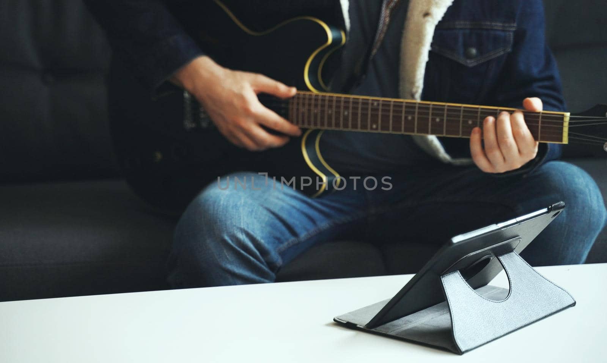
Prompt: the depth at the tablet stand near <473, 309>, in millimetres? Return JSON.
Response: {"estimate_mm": 855}

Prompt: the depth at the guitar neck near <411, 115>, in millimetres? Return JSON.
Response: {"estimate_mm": 1266}

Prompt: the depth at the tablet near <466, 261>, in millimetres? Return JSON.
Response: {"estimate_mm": 878}

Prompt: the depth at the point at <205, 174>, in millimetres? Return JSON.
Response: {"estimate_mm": 1421}

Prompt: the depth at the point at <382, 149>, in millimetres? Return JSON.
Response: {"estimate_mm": 1403}

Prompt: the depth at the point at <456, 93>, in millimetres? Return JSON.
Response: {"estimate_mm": 1379}

